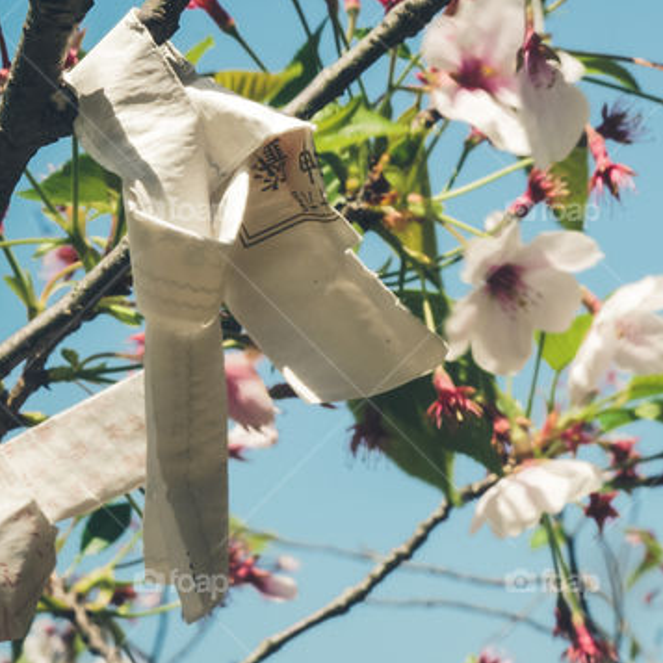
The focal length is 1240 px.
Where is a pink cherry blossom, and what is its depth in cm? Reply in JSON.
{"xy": [504, 77], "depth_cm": 26.4}
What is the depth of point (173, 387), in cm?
20.8
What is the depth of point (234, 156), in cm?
21.8
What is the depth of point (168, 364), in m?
0.207
